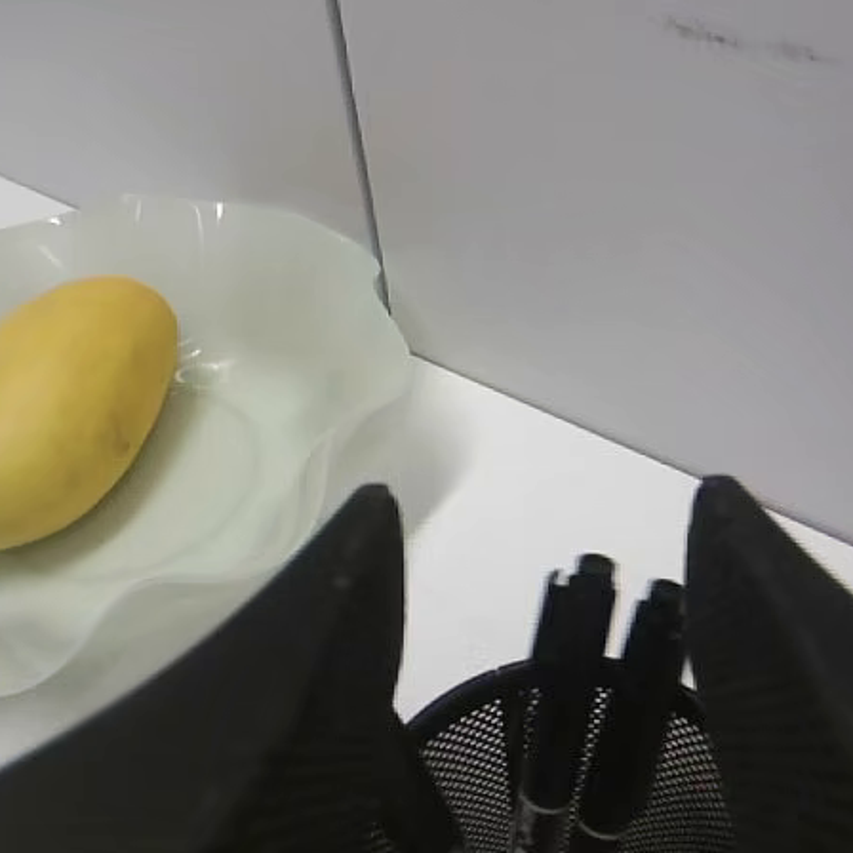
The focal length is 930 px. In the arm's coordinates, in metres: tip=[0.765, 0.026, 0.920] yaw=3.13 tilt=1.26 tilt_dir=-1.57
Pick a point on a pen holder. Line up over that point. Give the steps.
Pen holder: at (471, 733)
Spot straight below the gripper: (556, 711)
Error right in the image: about -0.015 m
Error up in the image: about 0.009 m (measured parallel to the ground, though from here the point appears below the landing spot)
Image right, in the arm's axes = (cos(yaw), sin(yaw)) = (cos(3.13), sin(3.13)) = (-1.000, 0.012)
Image up, in the arm's axes = (-sin(yaw), cos(yaw)) = (-0.012, -1.000)
Move = error right * image right + error up * image up = -0.015 * (-1.000, 0.012) + 0.009 * (-0.012, -1.000) = (0.015, -0.009) m
New position = tip + move = (0.765, 0.026) + (0.015, -0.009) = (0.780, 0.017) m
Distance to move = sqrt(0.015^2 + (-0.009)^2) = 0.017 m
Lined up to begin with (within 0.02 m)? 0.017 < 0.02, so yes
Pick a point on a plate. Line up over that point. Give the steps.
Plate: at (294, 353)
Spot straight below the gripper: (556, 711)
Error right in the image: about -0.099 m
Error up in the image: about 0.200 m
Image right, in the arm's axes = (cos(yaw), sin(yaw)) = (cos(3.13), sin(3.13)) = (-1.000, 0.012)
Image up, in the arm's axes = (-sin(yaw), cos(yaw)) = (-0.012, -1.000)
Move = error right * image right + error up * image up = -0.099 * (-1.000, 0.012) + 0.200 * (-0.012, -1.000) = (0.097, -0.201) m
New position = tip + move = (0.765, 0.026) + (0.097, -0.201) = (0.862, -0.175) m
Distance to move = sqrt(0.097^2 + (-0.201)^2) = 0.223 m
Lined up to begin with (within 0.02 m)? 0.223 >= 0.02, so no
